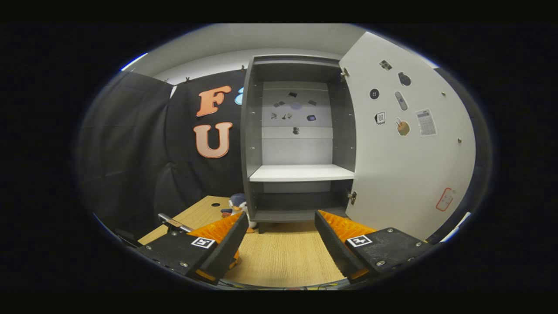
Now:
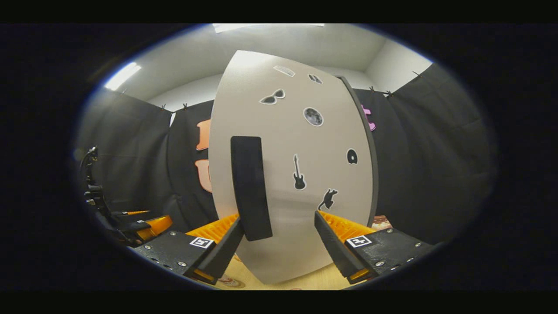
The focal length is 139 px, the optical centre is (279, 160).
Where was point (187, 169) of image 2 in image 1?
[185, 136]
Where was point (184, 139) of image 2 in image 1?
[184, 108]
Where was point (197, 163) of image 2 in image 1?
[195, 128]
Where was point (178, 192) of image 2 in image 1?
[174, 161]
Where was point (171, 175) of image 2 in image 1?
[168, 143]
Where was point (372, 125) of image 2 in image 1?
hidden
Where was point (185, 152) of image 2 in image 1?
[184, 119]
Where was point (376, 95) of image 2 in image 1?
hidden
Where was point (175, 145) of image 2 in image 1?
[173, 113]
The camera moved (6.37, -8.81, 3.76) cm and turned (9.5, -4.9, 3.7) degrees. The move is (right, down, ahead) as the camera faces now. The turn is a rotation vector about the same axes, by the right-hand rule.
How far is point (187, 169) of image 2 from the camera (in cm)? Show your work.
Match in image 1: (185, 136)
Lens distortion: too large to triangulate
Estimated depth ≈ 85.4 cm
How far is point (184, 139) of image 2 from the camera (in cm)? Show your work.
Match in image 1: (184, 108)
Lens distortion: too large to triangulate
Estimated depth ≈ 89.0 cm
